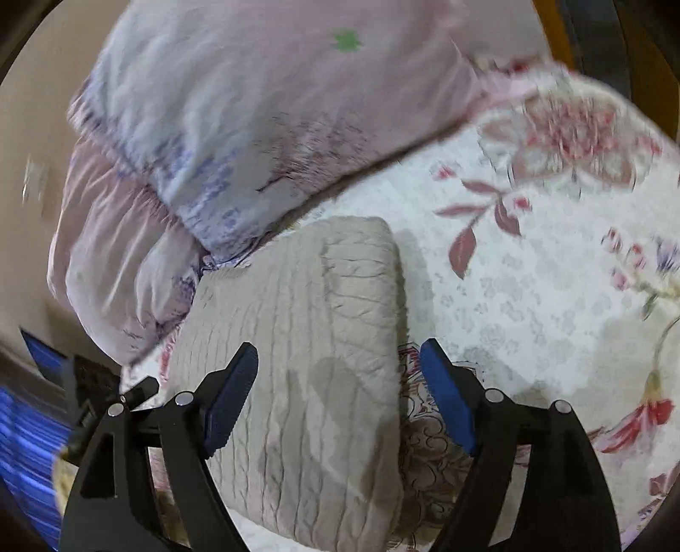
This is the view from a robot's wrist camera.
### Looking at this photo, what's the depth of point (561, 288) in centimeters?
10.6 centimetres

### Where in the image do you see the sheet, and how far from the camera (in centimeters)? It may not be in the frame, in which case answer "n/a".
(531, 276), 12.1 centimetres

